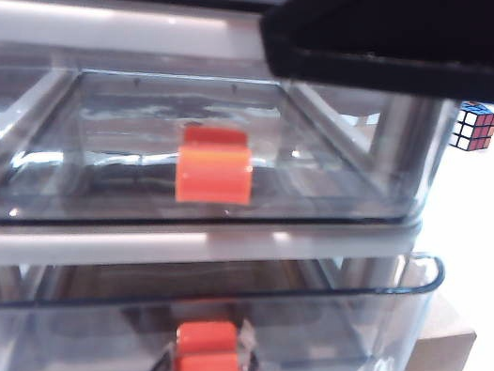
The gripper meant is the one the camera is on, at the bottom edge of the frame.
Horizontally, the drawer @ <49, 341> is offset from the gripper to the left.
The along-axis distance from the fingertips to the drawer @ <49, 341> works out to 0.021 m.
